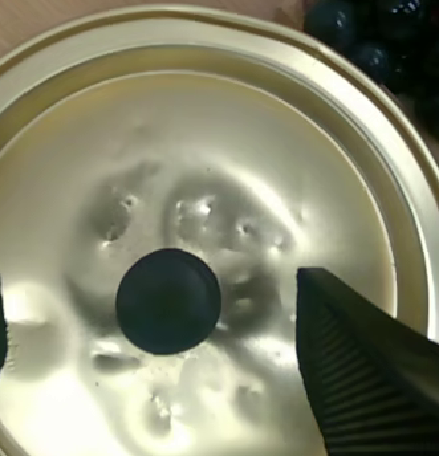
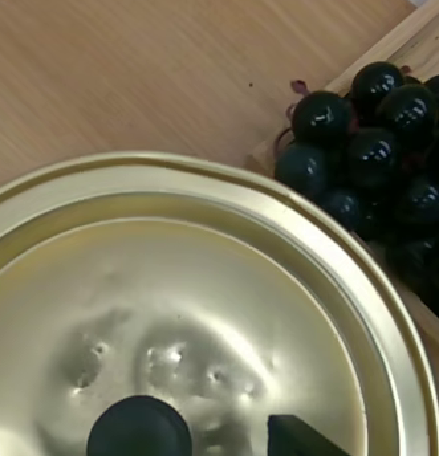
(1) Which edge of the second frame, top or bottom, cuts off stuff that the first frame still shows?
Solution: bottom
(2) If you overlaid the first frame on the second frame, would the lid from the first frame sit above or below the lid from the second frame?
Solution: above
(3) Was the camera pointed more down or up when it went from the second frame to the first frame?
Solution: down
